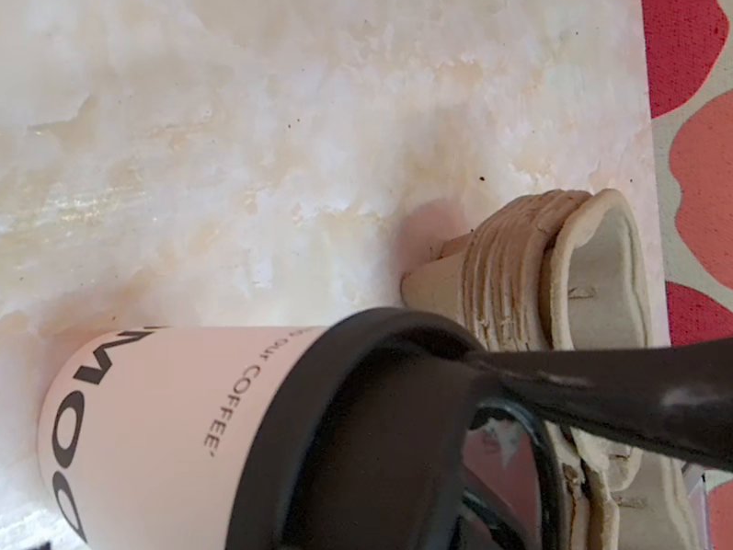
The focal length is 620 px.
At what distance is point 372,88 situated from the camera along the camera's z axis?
1.040 feet

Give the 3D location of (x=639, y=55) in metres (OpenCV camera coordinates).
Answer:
(0.226, -0.186, 0.644)

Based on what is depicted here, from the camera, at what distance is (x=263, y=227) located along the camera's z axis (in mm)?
255

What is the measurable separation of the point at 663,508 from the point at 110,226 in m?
0.32

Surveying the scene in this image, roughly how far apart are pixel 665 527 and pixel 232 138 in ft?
0.98

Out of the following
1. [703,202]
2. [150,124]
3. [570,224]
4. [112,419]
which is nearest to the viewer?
[112,419]

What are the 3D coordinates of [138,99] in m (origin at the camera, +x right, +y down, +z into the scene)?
(-0.079, -0.058, 0.202)

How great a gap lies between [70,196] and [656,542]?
34.8 centimetres

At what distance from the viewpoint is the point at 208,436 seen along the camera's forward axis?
12.5 cm

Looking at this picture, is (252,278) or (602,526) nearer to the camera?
(252,278)

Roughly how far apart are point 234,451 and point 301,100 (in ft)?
0.61

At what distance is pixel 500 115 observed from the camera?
42.6 centimetres

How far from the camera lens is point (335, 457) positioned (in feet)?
0.38

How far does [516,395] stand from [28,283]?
5.25 inches

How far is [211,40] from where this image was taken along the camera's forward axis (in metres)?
0.23

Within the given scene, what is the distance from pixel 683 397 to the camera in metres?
0.12

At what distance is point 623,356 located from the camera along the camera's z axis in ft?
0.42

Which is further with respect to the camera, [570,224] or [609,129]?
[609,129]

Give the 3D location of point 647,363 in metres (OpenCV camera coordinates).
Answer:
(0.043, 0.013, 0.124)

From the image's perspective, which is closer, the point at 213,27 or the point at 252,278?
the point at 213,27

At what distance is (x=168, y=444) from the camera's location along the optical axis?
0.13 metres

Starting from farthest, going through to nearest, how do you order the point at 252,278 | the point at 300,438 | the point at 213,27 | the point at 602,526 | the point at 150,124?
1. the point at 602,526
2. the point at 252,278
3. the point at 213,27
4. the point at 150,124
5. the point at 300,438

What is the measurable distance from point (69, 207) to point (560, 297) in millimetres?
190
